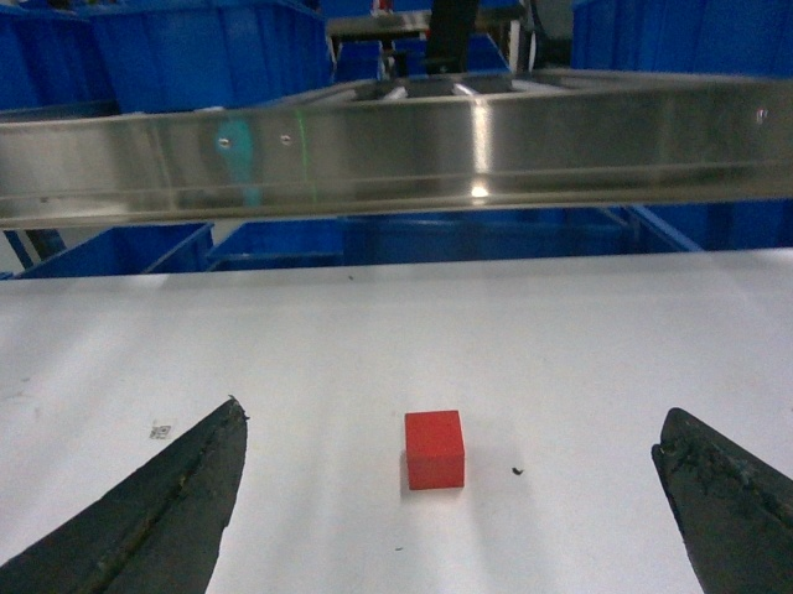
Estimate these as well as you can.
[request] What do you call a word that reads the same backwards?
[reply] A word that reads the same backwards is called a palindrome.
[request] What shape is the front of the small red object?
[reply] Its front is rectangular, a little taller than it is wide.
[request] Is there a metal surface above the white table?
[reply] Yes, a shiny metal surface runs across the view above the white table.
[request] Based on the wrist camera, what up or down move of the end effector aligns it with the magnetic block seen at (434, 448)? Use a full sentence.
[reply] Looking through the wrist camera, the vertical separation between the gripper's forward line and the magnetic block seen at (434, 448) is 6 inches down.
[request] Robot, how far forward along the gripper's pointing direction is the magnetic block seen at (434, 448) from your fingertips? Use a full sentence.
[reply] Depth-wise, along the approach, the magnetic block seen at (434, 448) lies in front of the fingers by 6 inches.
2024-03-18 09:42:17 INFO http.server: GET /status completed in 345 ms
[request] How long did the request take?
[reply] 345 ms
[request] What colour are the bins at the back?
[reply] The bins at the back are blue.
